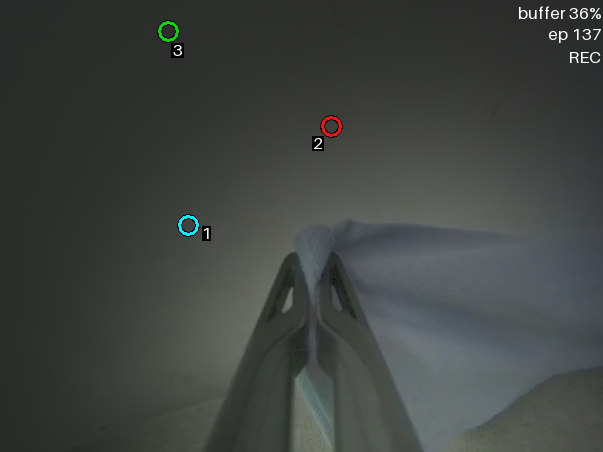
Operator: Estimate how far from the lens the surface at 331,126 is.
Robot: 31.1 cm
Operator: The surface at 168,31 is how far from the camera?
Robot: 26.6 cm
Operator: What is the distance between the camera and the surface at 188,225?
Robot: 35.6 cm
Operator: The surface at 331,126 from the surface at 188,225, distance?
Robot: 16.0 cm
